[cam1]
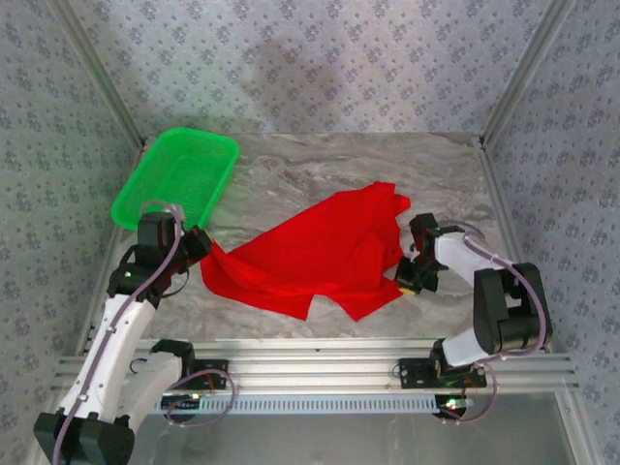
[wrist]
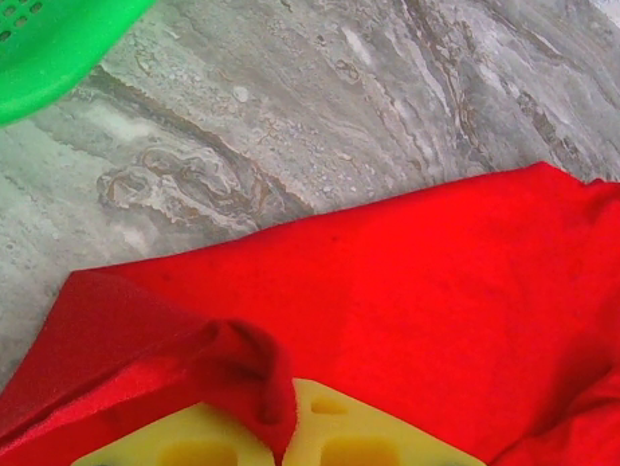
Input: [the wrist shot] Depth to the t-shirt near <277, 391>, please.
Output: 7.9 centimetres.
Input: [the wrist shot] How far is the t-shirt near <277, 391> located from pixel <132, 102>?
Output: 24.1 centimetres.
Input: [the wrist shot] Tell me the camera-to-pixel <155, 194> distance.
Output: 27.9 centimetres.
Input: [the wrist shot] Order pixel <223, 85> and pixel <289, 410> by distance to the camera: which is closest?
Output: Pixel <289, 410>.
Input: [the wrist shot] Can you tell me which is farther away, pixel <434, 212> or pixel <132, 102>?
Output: Pixel <434, 212>.
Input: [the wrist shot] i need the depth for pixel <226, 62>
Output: 31.9 centimetres.
